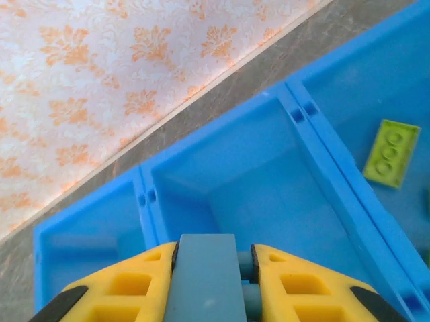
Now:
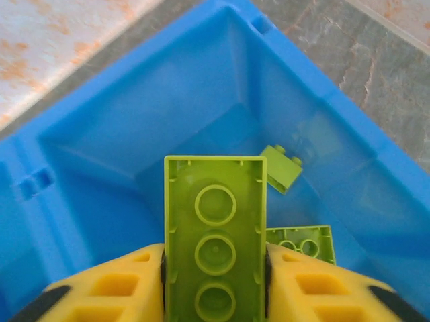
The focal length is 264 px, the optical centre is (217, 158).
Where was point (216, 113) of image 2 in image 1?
[406, 85]
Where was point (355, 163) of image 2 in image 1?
out of view
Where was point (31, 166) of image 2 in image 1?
[300, 100]
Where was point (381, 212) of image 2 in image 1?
out of view
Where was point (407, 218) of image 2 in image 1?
out of view
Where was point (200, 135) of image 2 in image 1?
[385, 104]
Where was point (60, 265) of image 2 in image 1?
[330, 163]
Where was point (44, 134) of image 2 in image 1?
[306, 81]
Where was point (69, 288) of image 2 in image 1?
on the gripper
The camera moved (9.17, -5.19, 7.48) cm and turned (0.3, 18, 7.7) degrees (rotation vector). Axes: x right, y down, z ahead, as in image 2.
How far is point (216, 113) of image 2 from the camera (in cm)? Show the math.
Match in image 1: (406, 85)
Lens distortion: small
With the camera's turn undone = (406, 85) rotated by (-0.3, -18, -7.7) degrees = (292, 81)
Shift in x = 292 − 216 = 76 px
Pixels from centre = 292 − 217 = 75 px
Depth = (focal length × move right − pixels from centre × move ahead) ÷ shift = (264 × 9.17 − 75 × 7.48) ÷ 76 = (2420.88 − 561) ÷ 76 = 1859.88 ÷ 76 = 24.5 cm
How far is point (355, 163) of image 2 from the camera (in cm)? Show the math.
Match in image 1: out of view, so can't triangulate
Estimated depth ≈ 13.3 cm
